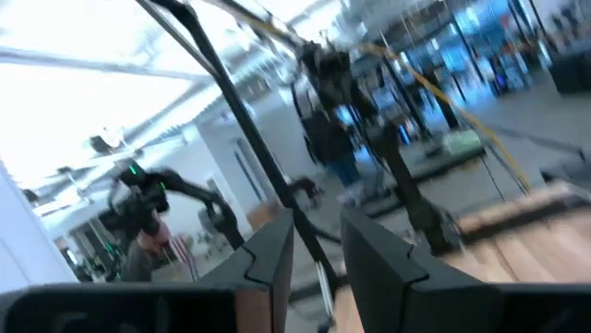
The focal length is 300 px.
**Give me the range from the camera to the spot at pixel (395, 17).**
~4.88 m

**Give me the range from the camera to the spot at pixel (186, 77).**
~4.05 m

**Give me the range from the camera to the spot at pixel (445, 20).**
~4.82 m

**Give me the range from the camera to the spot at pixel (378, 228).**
~0.09 m

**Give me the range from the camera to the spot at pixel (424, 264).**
~0.07 m

